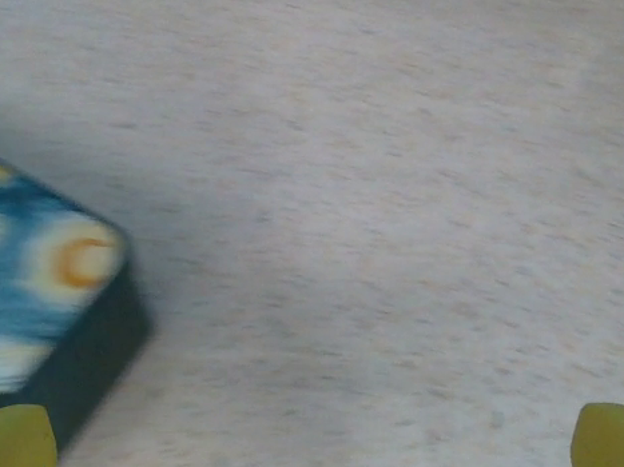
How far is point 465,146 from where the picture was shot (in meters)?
0.33

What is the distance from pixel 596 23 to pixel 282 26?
24.7cm

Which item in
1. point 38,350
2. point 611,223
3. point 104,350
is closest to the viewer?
point 38,350

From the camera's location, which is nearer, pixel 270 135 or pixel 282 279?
pixel 282 279

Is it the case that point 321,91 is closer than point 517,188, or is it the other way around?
point 517,188

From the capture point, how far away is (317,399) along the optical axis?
9.36 inches

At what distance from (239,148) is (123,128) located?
0.07 m

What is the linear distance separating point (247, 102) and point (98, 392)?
7.60 inches

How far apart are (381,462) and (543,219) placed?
16.9 cm

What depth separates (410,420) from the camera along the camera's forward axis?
0.778ft

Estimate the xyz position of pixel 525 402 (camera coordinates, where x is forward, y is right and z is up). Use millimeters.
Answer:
(247, 101, -80)

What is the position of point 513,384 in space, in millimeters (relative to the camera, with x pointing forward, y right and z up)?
(251, 97, -73)

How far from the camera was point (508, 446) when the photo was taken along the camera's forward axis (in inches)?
9.29

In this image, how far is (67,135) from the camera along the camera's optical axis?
30.0 cm

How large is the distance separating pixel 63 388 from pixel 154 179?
0.450 ft

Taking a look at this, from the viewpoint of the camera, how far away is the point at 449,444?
0.766 ft

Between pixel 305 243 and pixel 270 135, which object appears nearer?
pixel 305 243

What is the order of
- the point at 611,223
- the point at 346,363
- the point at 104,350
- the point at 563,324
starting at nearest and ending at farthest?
the point at 104,350, the point at 346,363, the point at 563,324, the point at 611,223

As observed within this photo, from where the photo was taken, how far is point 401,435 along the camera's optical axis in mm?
233

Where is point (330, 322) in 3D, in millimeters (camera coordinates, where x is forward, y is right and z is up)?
(258, 9, -44)

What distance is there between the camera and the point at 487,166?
32.1 centimetres

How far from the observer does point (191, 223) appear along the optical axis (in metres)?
0.28

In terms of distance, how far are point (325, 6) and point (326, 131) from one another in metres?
0.12
